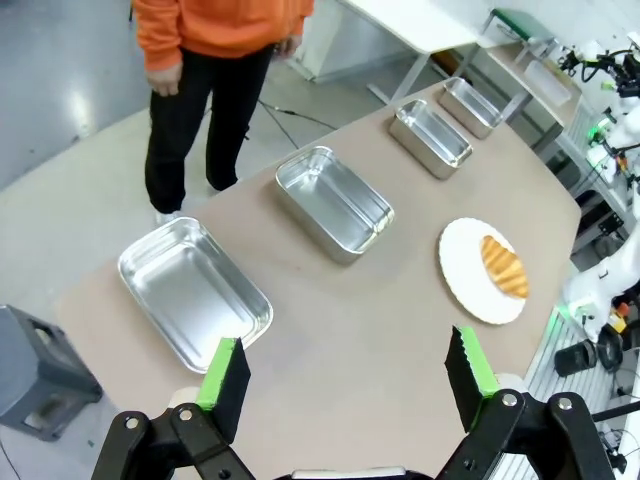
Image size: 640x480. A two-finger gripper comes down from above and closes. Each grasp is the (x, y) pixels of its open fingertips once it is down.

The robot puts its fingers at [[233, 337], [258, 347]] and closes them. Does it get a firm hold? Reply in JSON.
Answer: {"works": false, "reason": "off_balance"}

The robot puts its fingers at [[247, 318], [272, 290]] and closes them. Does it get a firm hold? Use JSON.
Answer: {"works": false, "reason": "off_balance"}

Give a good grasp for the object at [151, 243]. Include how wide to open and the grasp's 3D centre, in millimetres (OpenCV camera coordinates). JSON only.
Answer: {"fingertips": [[207, 275], [236, 253]], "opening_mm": 52, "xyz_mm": [-131, 25, 474]}

